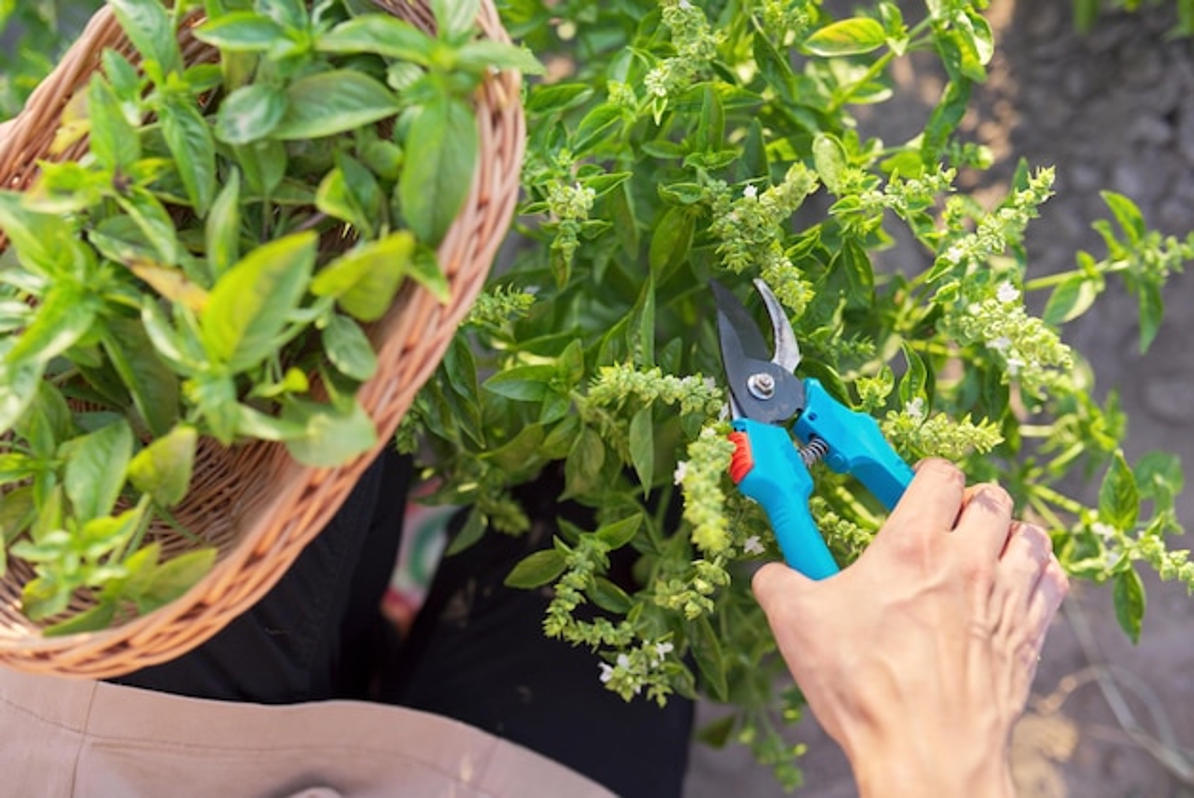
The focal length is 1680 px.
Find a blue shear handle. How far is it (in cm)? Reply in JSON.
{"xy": [784, 497], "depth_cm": 83.6}
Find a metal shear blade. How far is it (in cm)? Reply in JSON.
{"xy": [756, 359], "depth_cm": 87.9}
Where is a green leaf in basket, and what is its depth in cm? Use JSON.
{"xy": [437, 167], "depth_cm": 73.4}
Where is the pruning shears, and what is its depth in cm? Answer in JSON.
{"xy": [784, 419], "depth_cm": 86.3}
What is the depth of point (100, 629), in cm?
77.2
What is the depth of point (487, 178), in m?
0.756
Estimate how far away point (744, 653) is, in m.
1.101
